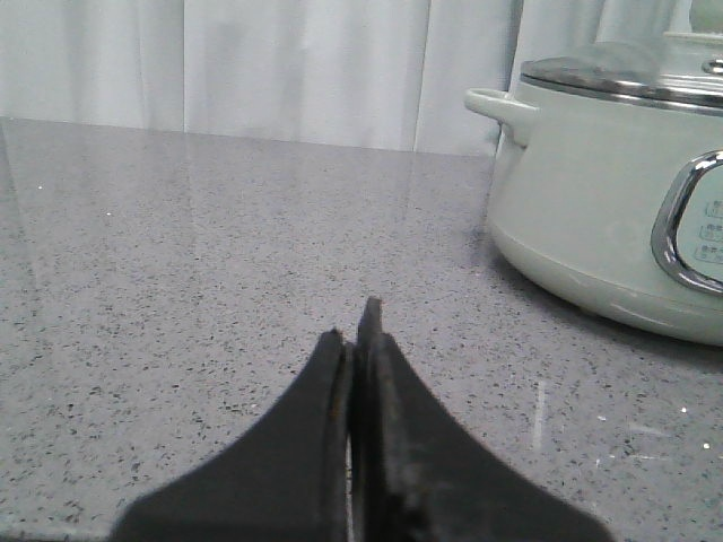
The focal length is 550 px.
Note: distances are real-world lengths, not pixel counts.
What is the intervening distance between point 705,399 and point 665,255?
0.237ft

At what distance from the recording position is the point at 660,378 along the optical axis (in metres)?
0.288

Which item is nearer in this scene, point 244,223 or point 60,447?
point 60,447

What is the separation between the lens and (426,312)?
336 mm

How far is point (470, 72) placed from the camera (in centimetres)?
72.9

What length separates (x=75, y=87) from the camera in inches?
29.18

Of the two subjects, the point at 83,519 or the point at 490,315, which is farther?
the point at 490,315

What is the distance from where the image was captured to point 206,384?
255 millimetres

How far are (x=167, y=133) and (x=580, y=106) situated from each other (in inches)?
23.49

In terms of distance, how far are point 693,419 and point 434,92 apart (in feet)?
1.840

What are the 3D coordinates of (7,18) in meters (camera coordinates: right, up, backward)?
(-0.449, 0.288, -0.704)

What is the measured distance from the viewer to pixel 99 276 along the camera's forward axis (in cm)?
34.8

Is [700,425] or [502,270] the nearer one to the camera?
[700,425]

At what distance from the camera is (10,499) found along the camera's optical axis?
0.617 ft

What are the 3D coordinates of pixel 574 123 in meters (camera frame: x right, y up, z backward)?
(0.118, 0.068, -0.309)

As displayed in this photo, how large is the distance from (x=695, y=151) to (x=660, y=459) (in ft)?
0.473

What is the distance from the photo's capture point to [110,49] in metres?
0.719
